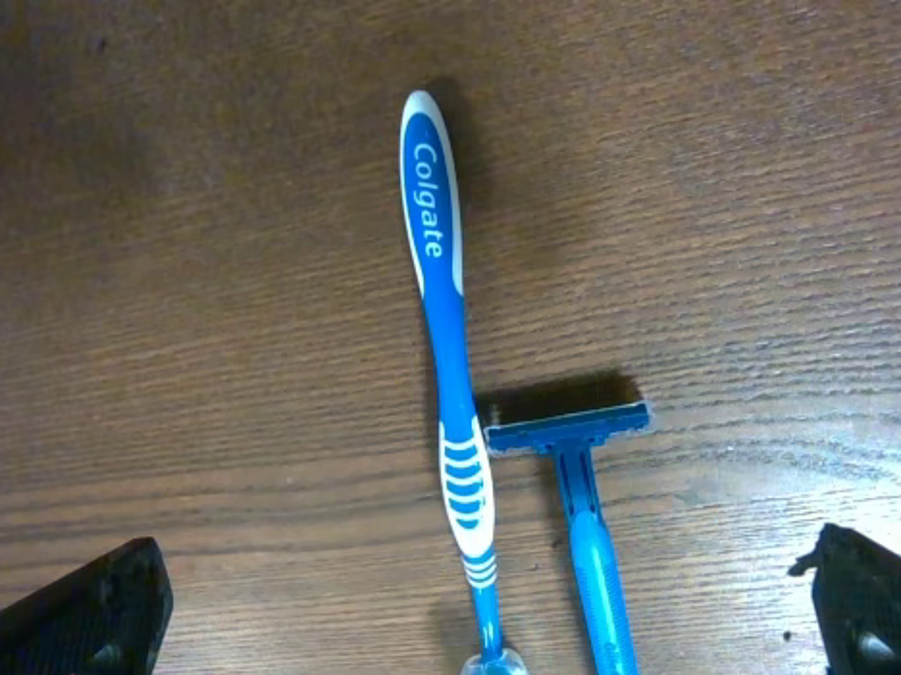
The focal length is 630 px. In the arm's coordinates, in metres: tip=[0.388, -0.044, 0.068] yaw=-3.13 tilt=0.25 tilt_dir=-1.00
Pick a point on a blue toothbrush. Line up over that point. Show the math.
Blue toothbrush: at (422, 125)
Where the gripper would land: (502, 426)
Error right in the image: about -0.019 m
Error up in the image: about 0.072 m
Image right, in the arm's axes = (cos(yaw), sin(yaw)) = (cos(-3.13), sin(-3.13)) = (-1.000, -0.012)
Image up, in the arm's axes = (-sin(yaw), cos(yaw)) = (0.012, -1.000)
Move = error right * image right + error up * image up = -0.019 * (-1.000, -0.012) + 0.072 * (0.012, -1.000) = (0.020, -0.072) m
Goal = tip + move = (0.388, -0.044) + (0.020, -0.072) = (0.408, -0.116) m
Distance to move = sqrt(0.020^2 + (-0.072)^2) = 0.075 m
Lined up before the move (within 0.02 m)? 0.075 >= 0.02, so no
